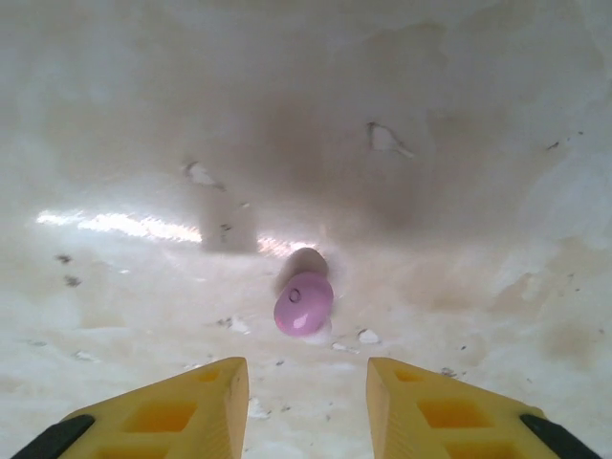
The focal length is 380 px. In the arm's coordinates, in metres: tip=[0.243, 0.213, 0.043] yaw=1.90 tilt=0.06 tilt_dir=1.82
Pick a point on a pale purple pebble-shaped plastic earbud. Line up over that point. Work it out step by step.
Pale purple pebble-shaped plastic earbud: at (305, 303)
Spot straight below the gripper: (303, 318)
Error right in the image ~ 0.000 m
Error up in the image ~ 0.004 m
Image right, in the arm's axes = (cos(yaw), sin(yaw)) = (cos(1.90), sin(1.90)) = (-0.323, 0.946)
Image up, in the arm's axes = (-sin(yaw), cos(yaw)) = (-0.946, -0.323)
Move = error right * image right + error up * image up = 0.000 * (-0.323, 0.946) + 0.004 * (-0.946, -0.323) = (-0.004, -0.001) m
Target = tip + move = (0.243, 0.213) + (-0.004, -0.001) = (0.239, 0.212) m
Length of the move = sqrt((-0.004)**2 + (-0.001)**2) = 0.004 m
Lined up to begin with (within 0.02 m)? 0.004 < 0.02, so yes
